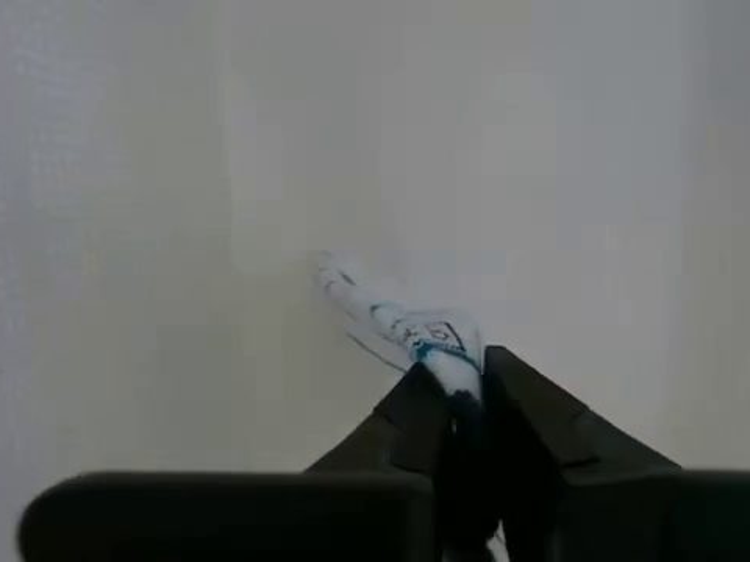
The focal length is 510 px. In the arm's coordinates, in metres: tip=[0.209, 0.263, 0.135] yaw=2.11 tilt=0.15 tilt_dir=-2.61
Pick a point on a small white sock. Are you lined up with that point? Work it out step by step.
Small white sock: pixel (450, 372)
Where the gripper would land: (433, 263)
Error right in the image ≈ -0.004 m
Error up in the image ≈ 0.007 m (measured parallel to the ground, though from here the point appears below the landing spot)
Image right, in the arm's axes = (cos(yaw), sin(yaw)) = (cos(2.11), sin(2.11)) = (-0.513, 0.858)
Image up, in the arm's axes = (-sin(yaw), cos(yaw)) = (-0.858, -0.513)
Move = error right × image right + error up × image up = -0.004 × (-0.513, 0.858) + 0.007 × (-0.858, -0.513) = (-0.004, -0.007) m
Target = tip + move = (0.209, 0.263) + (-0.004, -0.007) = (0.205, 0.256) m
Length of the move = √((-0.004)² + (-0.007)²) = 0.008 m
Lined up (within 0.02 m)? 0.008 < 0.02, so yes
